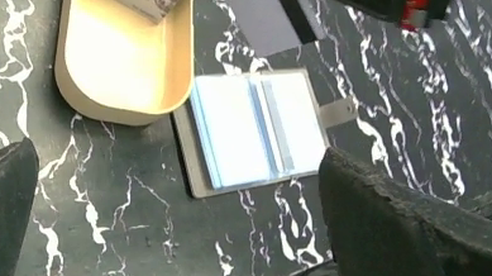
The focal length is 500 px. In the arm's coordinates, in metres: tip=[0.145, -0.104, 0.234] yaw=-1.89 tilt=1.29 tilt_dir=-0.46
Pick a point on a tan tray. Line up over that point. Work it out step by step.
Tan tray: at (124, 69)
Spot straight below the gripper: (30, 230)
Offset right in the picture ~ 0.059 m
Offset up in the picture ~ 0.131 m
Picture right, in the arm's axes = (cos(yaw), sin(yaw)) = (cos(-1.89), sin(-1.89)) = (-0.314, -0.949)
Picture up, in the arm's axes = (-sin(yaw), cos(yaw)) = (0.949, -0.314)
Move = offset right * picture right + offset up * picture up = 0.059 * (-0.314, -0.949) + 0.131 * (0.949, -0.314) = (0.106, -0.097) m
Target = tip + move = (0.145, -0.104) + (0.106, -0.097) = (0.251, -0.201) m
Length of the move = sqrt(0.106**2 + (-0.097)**2) = 0.144 m
Lined up before moving (within 0.02 m)? 0.144 >= 0.02, so no
